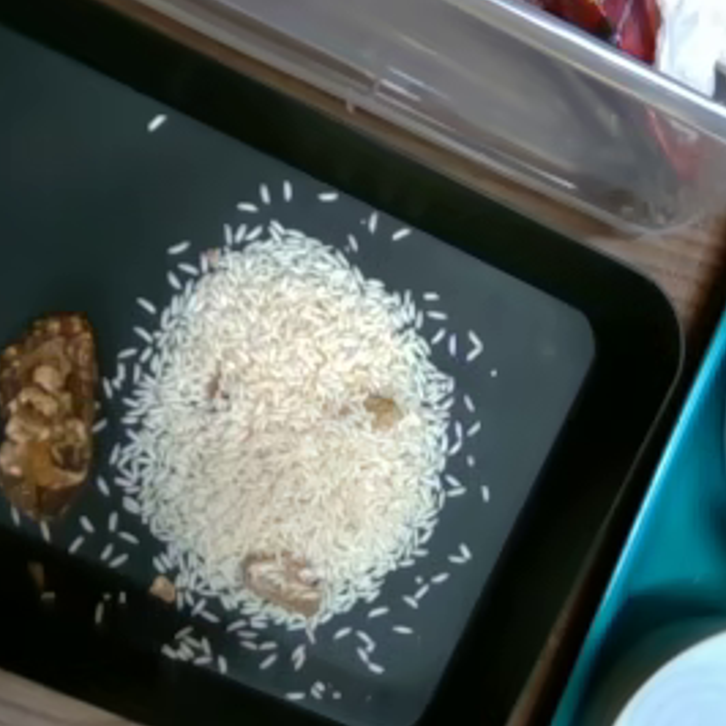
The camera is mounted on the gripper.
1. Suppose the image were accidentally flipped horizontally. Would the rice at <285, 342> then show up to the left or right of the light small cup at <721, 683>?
right
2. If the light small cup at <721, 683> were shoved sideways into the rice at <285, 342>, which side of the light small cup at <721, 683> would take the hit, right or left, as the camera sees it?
left
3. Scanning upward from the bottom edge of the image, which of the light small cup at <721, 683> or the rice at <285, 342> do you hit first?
the light small cup
